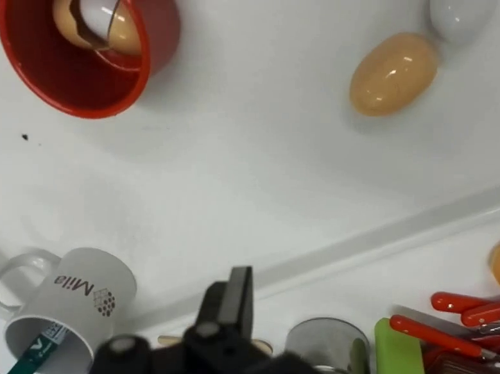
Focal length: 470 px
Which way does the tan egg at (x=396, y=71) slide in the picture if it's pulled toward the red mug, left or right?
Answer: left
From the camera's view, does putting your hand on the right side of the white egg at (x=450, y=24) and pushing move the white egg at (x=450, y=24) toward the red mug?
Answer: yes
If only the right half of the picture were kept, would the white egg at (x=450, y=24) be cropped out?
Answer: no
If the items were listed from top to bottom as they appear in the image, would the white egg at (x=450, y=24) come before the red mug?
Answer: yes
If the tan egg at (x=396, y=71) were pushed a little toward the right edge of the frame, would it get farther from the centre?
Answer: yes
